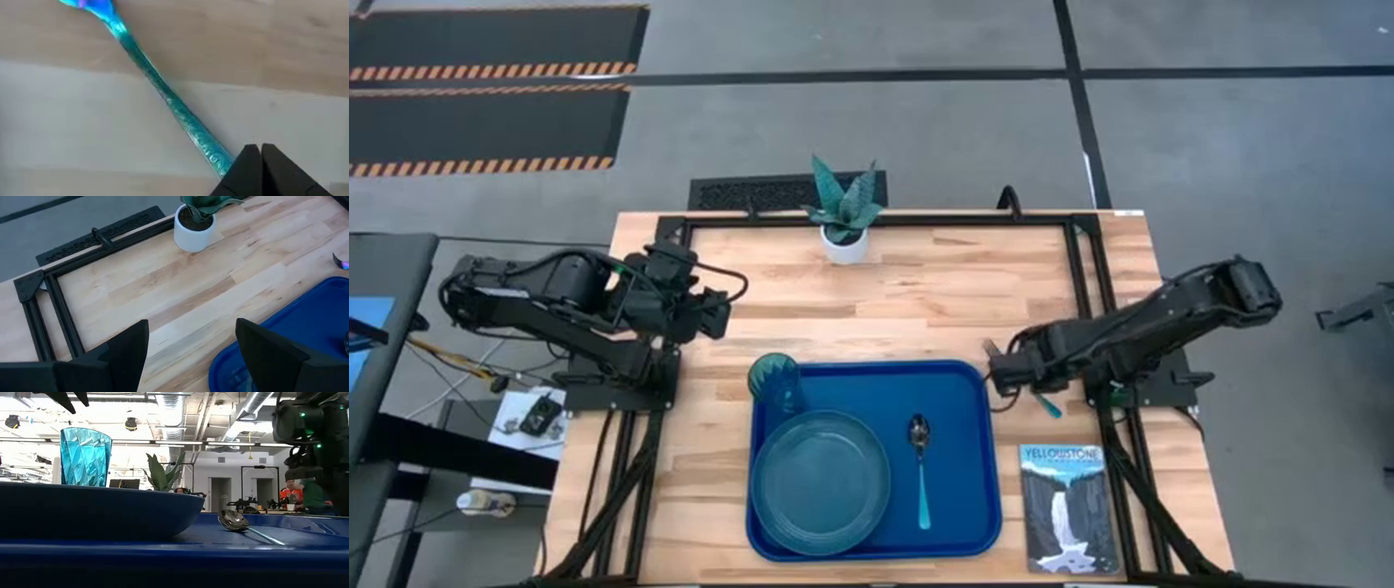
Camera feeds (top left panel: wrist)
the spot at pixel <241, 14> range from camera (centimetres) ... 12.8
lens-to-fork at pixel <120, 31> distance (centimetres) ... 12.7
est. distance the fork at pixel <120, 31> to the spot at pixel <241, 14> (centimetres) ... 4.9
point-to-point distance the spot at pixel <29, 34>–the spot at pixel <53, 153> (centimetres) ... 4.9
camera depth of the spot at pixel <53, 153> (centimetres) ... 14.2
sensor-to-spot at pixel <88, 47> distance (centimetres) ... 13.1
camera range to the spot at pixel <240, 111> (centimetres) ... 13.9
